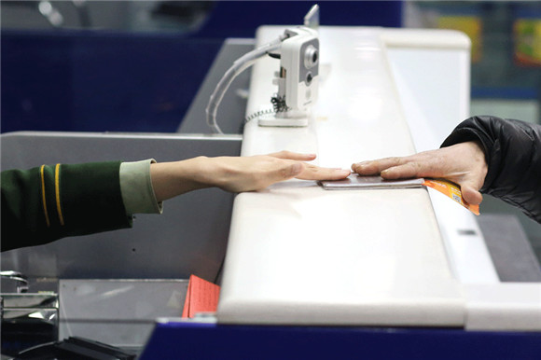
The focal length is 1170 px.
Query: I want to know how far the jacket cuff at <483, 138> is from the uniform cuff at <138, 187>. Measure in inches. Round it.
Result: They're about 21 inches apart.
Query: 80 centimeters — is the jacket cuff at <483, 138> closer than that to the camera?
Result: No.
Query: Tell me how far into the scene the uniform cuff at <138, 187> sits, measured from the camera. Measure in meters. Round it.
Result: Depth: 1.63 meters.
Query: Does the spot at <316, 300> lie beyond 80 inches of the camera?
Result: No.
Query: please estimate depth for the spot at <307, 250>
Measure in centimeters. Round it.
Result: About 143 centimeters from the camera.
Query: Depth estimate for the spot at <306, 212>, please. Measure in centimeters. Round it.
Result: The spot at <306, 212> sits about 154 centimeters away.
